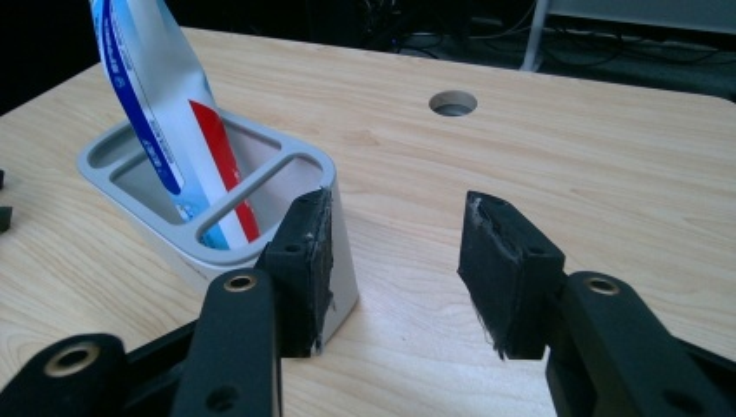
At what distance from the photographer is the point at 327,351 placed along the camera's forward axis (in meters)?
0.235

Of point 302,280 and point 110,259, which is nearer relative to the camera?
point 302,280

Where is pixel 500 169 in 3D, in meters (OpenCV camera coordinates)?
(0.114, -0.033, 0.322)

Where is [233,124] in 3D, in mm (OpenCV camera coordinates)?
(-77, -48, 217)

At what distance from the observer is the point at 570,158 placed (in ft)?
1.052

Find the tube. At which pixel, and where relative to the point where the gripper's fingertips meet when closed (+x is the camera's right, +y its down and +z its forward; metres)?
[157,96], offset (-0.112, -0.061, 0.071)

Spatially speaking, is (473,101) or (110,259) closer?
(110,259)

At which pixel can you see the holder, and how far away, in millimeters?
(342, 261), 214 millimeters

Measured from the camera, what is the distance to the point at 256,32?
161.5 centimetres

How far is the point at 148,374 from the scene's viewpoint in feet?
0.210

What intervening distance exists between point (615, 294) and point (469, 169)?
269mm

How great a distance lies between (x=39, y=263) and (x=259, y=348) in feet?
1.201

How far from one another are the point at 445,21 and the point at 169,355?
5.928 ft

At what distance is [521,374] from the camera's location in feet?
0.698

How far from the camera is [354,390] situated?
0.714 ft

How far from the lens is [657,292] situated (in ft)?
0.769

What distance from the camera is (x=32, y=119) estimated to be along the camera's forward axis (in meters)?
0.482

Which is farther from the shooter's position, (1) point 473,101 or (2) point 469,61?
(2) point 469,61

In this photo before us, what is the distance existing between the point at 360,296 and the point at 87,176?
17.3 centimetres
